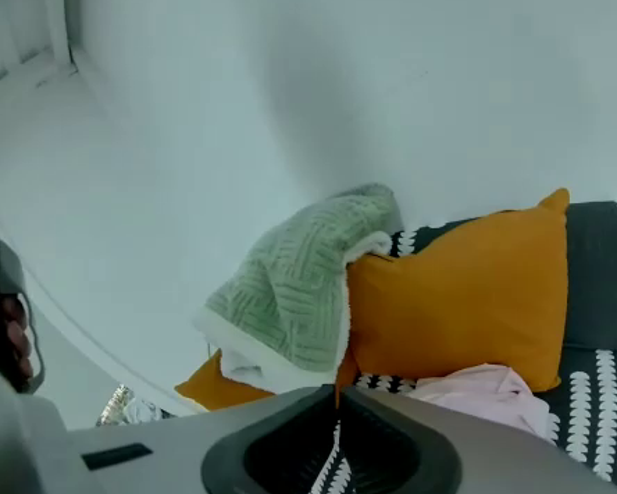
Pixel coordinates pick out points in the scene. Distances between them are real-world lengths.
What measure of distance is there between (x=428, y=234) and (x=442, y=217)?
5.1cm

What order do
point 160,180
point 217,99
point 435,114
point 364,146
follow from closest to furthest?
point 435,114, point 364,146, point 217,99, point 160,180

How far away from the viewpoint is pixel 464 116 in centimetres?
28.6

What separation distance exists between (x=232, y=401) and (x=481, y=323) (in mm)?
514

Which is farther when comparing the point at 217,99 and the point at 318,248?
the point at 217,99

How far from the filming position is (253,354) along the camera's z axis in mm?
324

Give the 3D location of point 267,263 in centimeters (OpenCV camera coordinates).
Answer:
(-8.0, 3.2, 40.8)

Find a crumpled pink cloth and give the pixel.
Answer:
[485, 393]

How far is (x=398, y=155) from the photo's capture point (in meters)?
0.414

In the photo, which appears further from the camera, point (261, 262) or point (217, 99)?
point (217, 99)

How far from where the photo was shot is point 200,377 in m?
0.398

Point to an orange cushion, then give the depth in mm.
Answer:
[464, 294], 260 mm

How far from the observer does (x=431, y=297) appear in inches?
11.41

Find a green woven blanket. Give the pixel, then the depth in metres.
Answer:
[299,279], 0.323 metres

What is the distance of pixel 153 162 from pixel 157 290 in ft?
2.146

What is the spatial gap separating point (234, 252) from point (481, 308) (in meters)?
0.870

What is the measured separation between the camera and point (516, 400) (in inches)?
6.90

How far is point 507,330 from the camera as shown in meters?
0.229

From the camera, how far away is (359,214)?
0.394m

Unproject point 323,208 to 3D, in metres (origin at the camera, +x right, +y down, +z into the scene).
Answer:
(0.028, -0.078, 0.419)
